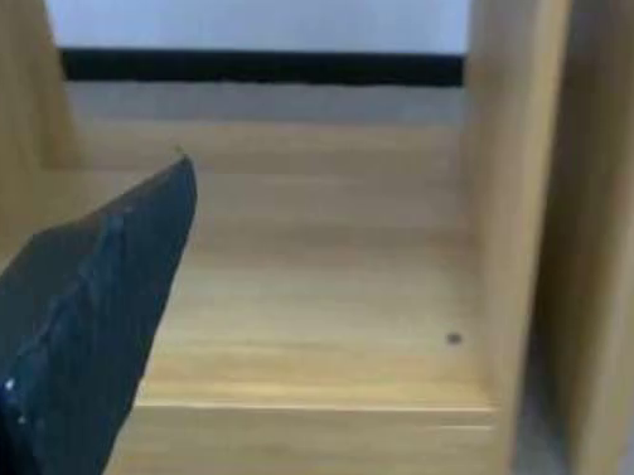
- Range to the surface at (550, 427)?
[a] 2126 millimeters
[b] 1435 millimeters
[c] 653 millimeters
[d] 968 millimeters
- c
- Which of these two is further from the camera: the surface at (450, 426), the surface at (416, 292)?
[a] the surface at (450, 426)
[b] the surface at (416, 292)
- b
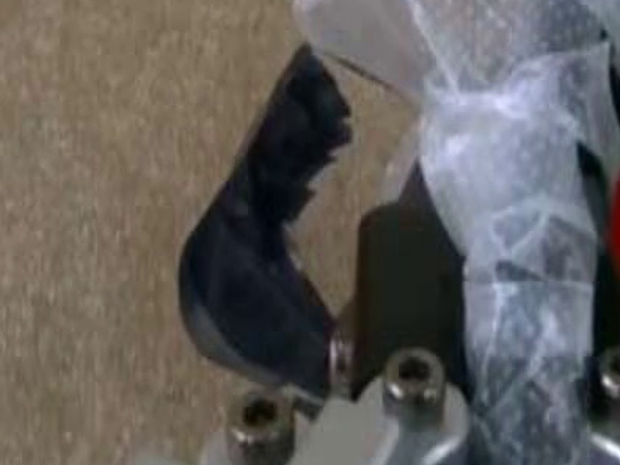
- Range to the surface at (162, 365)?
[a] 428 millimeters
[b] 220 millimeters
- a
